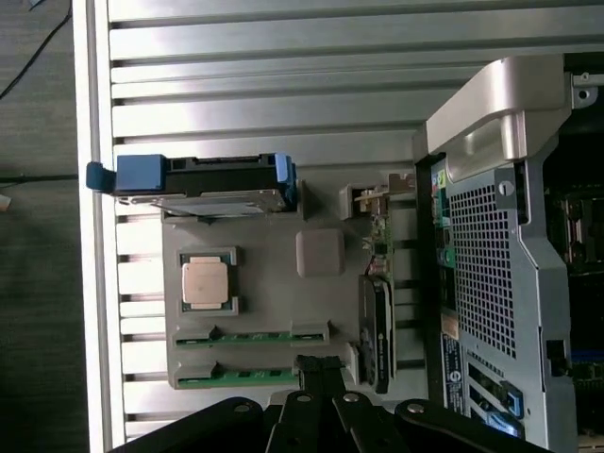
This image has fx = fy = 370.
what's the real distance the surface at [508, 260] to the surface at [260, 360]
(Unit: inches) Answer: 9.4 inches
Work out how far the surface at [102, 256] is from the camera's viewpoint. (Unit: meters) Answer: 0.378 meters
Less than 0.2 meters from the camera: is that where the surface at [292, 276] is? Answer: no
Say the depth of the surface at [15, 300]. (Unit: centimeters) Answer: 123.4 centimeters
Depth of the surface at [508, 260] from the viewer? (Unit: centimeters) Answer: 23.0 centimeters
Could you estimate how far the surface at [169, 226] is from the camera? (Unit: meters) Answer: 0.367 meters
